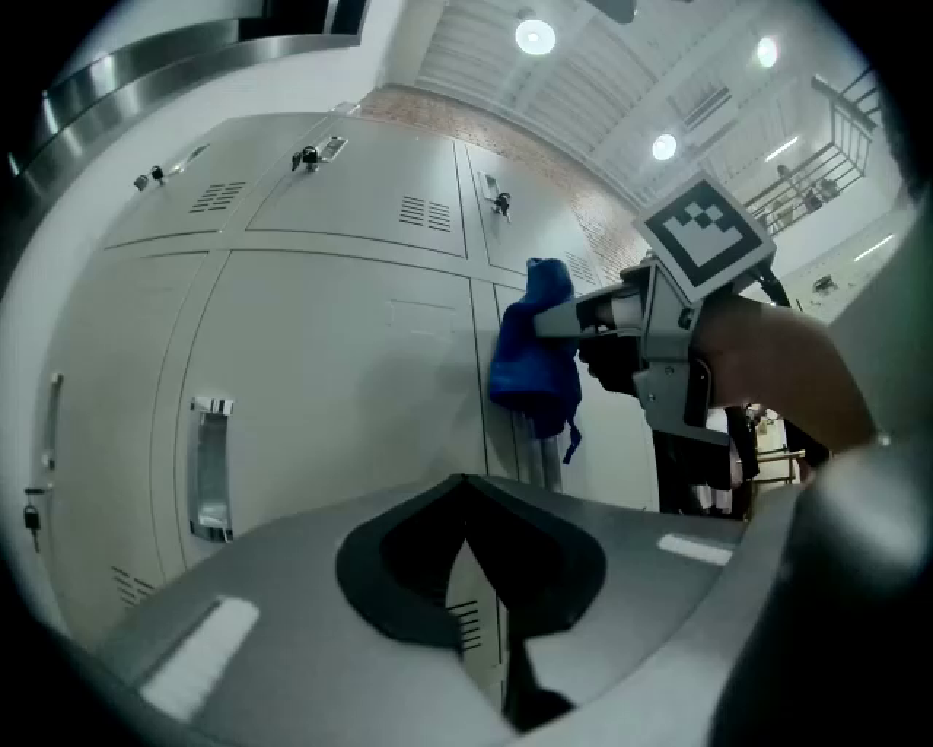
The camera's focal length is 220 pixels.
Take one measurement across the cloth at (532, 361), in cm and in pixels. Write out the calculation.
Real span ≈ 7.9 cm
Edge pixels: (492, 361), (575, 361)
Span in pixels = 575 - 492 = 83 px
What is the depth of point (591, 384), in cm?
26.9
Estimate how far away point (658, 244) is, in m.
0.094
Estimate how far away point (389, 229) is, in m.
0.221
